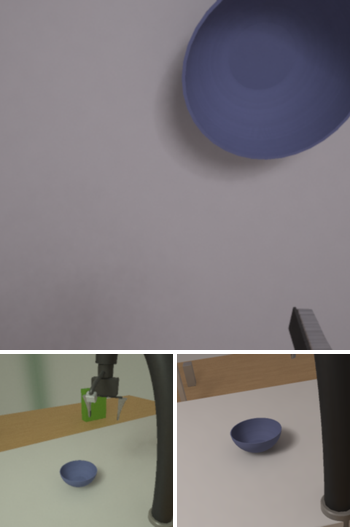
So which is further, the surface at x=336, y=278 or the surface at x=228, y=158?
1) the surface at x=336, y=278
2) the surface at x=228, y=158
=> 1)
So which is further, the surface at x=266, y=342 or the bowl located at x=276, y=73?
1) the surface at x=266, y=342
2) the bowl located at x=276, y=73
=> 1)
So which is further, the surface at x=158, y=148 or the surface at x=255, y=304?
1) the surface at x=158, y=148
2) the surface at x=255, y=304
=> 2)
So which is further, the surface at x=179, y=47 or the surface at x=166, y=186?
1) the surface at x=179, y=47
2) the surface at x=166, y=186
=> 2)
Estimate, in the real 3D scene, the distance from the surface at x=166, y=186 to the bowl located at x=276, y=73.
1) 9 cm
2) 18 cm
=> 2)
